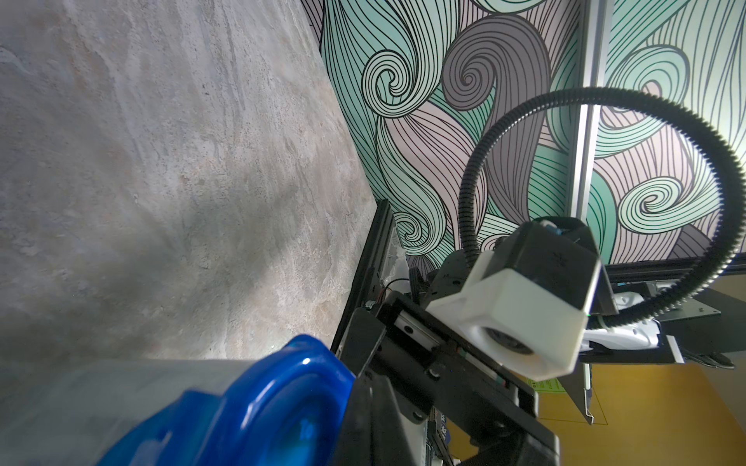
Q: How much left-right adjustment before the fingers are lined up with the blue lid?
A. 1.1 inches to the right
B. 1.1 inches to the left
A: B.
